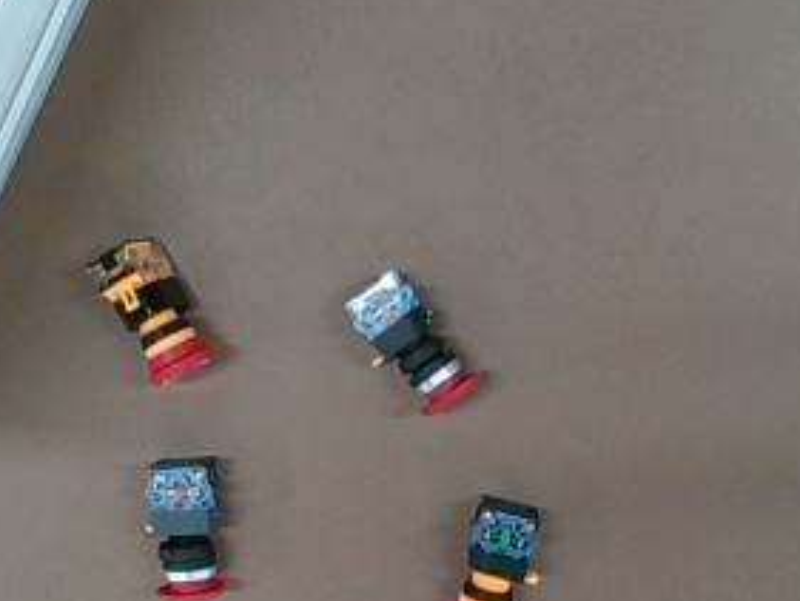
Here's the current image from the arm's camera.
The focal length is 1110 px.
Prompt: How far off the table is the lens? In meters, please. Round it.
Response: The camera is at 0.62 m.

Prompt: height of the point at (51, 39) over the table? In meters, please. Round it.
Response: It's 0.02 m up.

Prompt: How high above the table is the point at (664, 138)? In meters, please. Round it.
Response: Its height is 0.00 m.

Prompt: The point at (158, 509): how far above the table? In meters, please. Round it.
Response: It's 0.02 m up.

